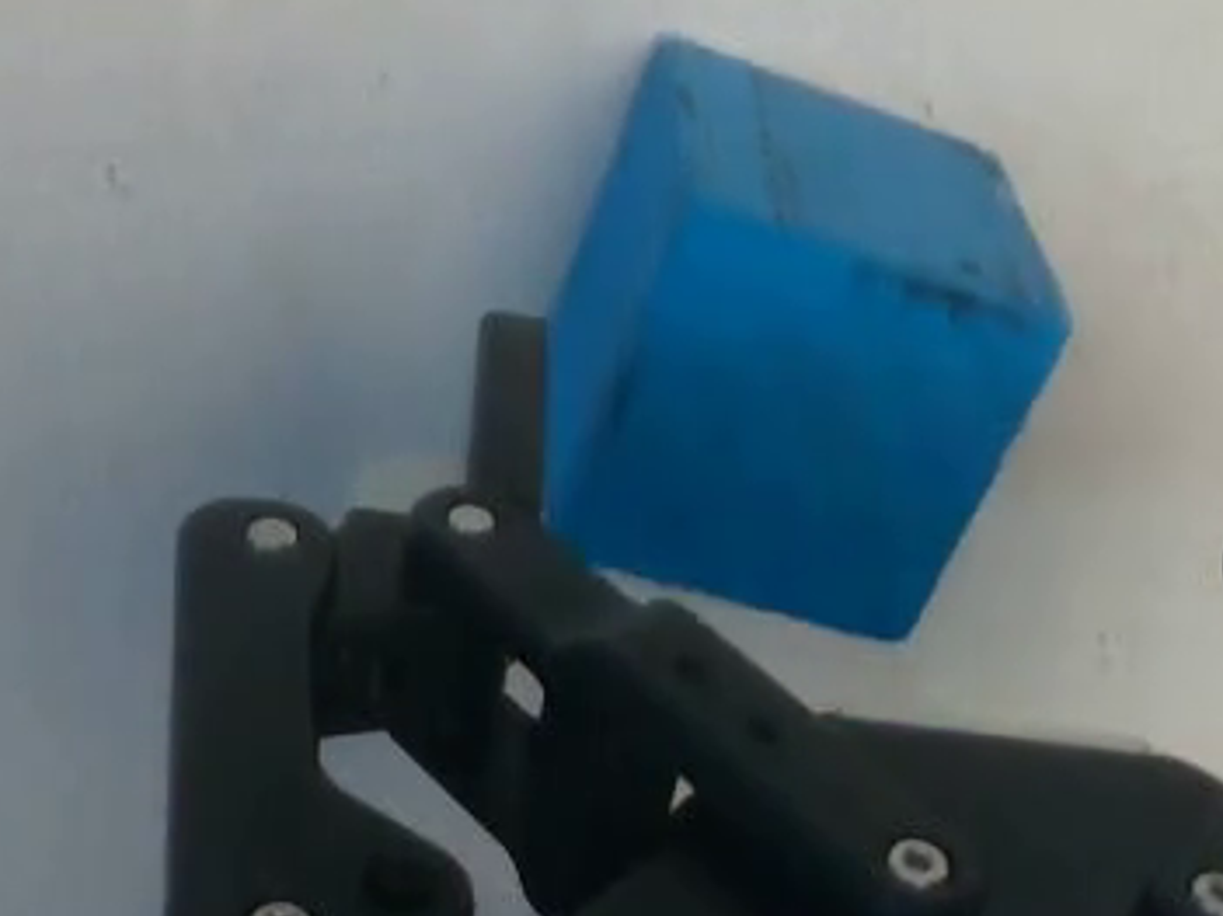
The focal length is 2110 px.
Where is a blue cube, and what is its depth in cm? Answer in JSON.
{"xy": [806, 329], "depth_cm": 23.7}
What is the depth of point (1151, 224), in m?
0.29
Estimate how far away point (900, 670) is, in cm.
33.1
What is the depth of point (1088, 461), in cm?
31.0
